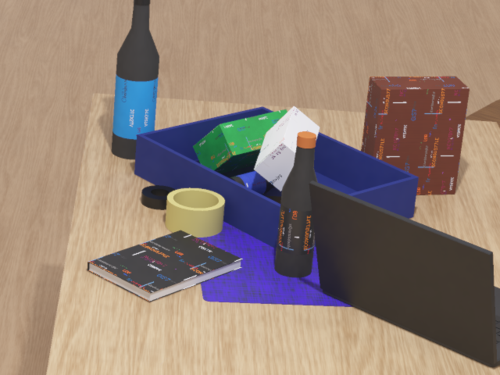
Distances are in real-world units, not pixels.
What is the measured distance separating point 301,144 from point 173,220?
0.301m

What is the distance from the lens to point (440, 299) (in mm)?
2618

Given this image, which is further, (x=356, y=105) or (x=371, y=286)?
(x=356, y=105)

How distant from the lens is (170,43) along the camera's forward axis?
611.4 cm

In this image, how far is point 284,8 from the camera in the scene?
6609mm

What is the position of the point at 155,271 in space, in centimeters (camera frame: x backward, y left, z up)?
(-278.7, 14.7, -13.0)

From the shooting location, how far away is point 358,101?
571.9cm

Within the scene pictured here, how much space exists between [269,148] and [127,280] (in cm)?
42.7

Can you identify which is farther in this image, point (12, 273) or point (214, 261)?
point (12, 273)

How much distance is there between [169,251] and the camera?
2.859 meters

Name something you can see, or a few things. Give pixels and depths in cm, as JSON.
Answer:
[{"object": "bottle", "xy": [135, 84], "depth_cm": 320.4}, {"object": "laptop", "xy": [407, 273], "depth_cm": 263.9}]

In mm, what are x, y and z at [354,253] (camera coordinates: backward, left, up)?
(-2699, -156, -99)

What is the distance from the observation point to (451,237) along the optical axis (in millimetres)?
2537

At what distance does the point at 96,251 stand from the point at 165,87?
2.840m

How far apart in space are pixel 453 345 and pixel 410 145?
607 millimetres

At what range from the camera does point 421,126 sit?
3.164 metres

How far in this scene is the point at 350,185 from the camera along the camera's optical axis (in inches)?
126.33

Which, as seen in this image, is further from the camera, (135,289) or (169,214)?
(169,214)
